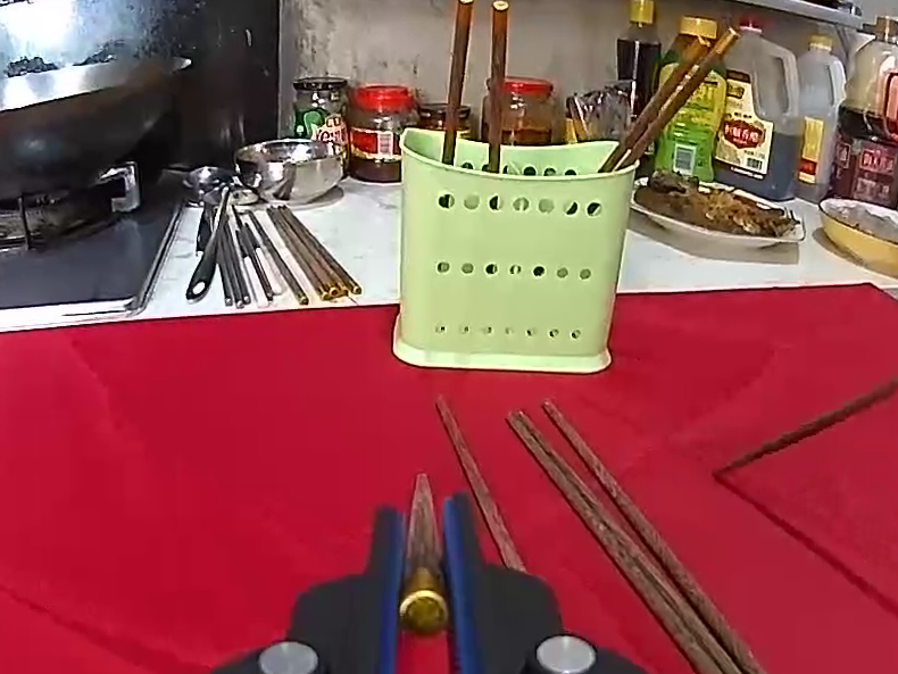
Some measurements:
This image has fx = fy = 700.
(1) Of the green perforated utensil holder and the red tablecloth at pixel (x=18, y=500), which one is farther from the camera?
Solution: The green perforated utensil holder is deeper.
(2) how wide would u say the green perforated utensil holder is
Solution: I'd say 13.7 cm.
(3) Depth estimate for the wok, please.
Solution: Somewhere near 47.9 cm.
